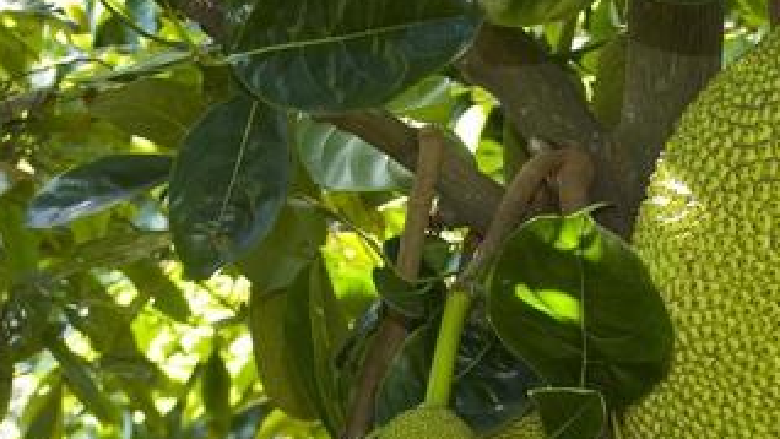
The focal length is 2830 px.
What's the distance to the jackfruit stem at pixel x=447, y=347 from the camera position? (in meters)
around 1.76 meters
